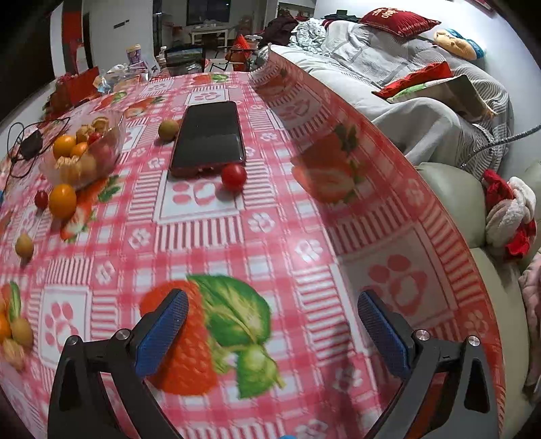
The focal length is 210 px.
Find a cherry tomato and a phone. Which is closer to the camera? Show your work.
Cherry tomato: pixel (233, 174), depth ≈ 15.8 cm
Phone: pixel (209, 142), depth ≈ 19.4 cm
Compare the depths: 15.8 < 19.4
Closer to the camera: cherry tomato
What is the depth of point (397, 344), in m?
0.063
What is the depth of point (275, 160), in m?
0.198
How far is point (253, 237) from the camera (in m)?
0.146
